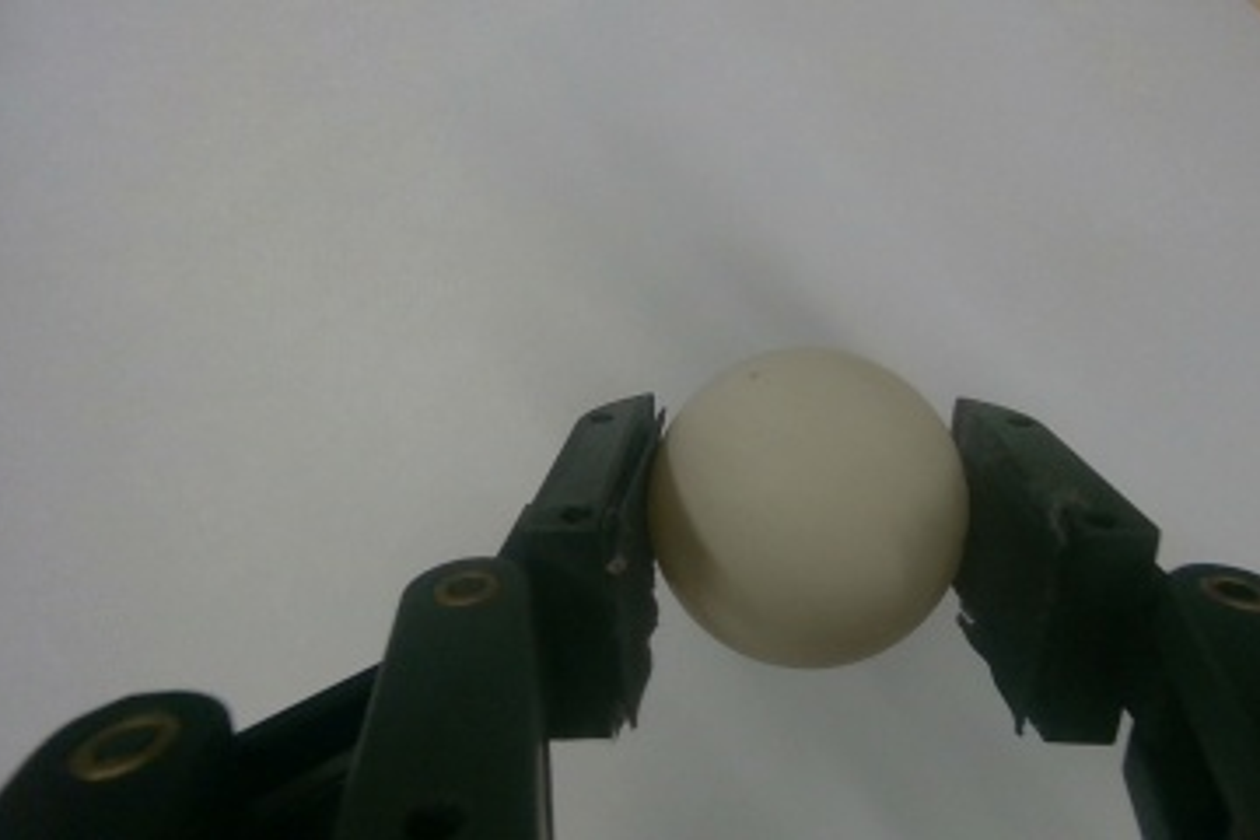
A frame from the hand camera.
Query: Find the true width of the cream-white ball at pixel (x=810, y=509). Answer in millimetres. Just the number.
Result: 38
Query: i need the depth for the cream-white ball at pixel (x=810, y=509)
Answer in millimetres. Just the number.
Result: 84
